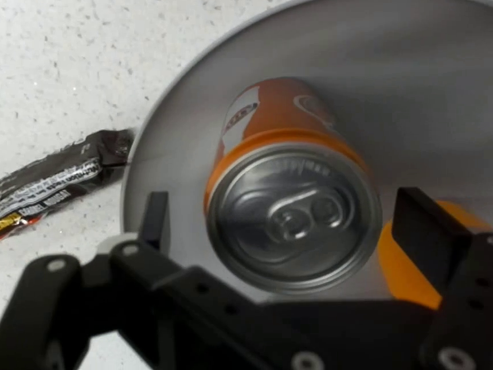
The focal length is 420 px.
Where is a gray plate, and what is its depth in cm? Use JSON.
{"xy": [435, 70], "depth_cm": 20.7}
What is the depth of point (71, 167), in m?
0.220
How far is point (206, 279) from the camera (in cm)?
9.3
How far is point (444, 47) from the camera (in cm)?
20.2
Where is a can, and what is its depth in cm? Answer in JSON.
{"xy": [292, 202], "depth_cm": 12.9}
